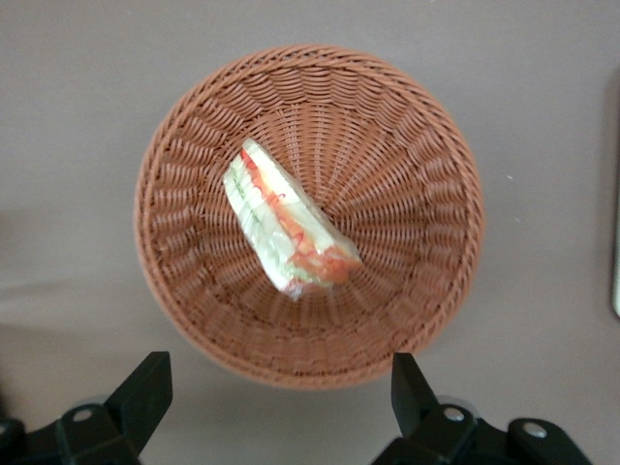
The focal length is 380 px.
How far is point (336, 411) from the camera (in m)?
0.414
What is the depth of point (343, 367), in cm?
34.5
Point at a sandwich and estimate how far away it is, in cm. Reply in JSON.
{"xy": [289, 233], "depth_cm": 25.3}
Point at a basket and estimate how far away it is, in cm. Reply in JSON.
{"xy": [194, 319], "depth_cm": 34.1}
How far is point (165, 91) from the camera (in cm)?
34.3
